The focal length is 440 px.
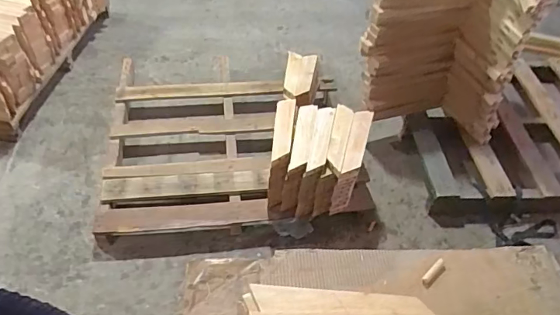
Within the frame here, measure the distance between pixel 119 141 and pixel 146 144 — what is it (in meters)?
0.13

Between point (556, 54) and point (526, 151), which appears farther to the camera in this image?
point (556, 54)

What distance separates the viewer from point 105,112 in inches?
76.85

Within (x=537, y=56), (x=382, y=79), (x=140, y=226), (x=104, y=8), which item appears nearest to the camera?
(x=140, y=226)

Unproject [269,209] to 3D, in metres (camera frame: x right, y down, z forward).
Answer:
(-0.037, 0.183, 1.548)

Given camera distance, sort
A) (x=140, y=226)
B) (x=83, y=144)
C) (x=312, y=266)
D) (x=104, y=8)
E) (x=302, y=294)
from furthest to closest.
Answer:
(x=104, y=8)
(x=83, y=144)
(x=140, y=226)
(x=312, y=266)
(x=302, y=294)

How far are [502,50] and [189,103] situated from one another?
1247 millimetres

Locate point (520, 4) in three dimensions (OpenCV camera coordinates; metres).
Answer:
(0.700, -0.447, 1.295)

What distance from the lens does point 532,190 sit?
5.318 feet

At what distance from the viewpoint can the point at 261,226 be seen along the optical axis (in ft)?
5.23

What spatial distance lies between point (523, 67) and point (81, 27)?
2.07 m

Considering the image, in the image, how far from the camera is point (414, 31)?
155.6cm

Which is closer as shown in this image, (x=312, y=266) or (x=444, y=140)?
(x=312, y=266)

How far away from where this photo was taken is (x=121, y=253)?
154.5 cm

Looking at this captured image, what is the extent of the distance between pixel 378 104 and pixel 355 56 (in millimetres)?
479

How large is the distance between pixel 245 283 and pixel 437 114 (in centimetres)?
132.6

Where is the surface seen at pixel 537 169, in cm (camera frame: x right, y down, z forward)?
(98.1, 4.6, 169.4)

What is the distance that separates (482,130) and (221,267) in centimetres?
130.6

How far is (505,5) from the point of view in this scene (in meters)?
1.36

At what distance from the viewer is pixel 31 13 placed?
5.756 ft

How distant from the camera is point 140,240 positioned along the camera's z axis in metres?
1.56

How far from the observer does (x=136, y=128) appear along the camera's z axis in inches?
71.67

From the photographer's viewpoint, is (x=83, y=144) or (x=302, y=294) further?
(x=83, y=144)
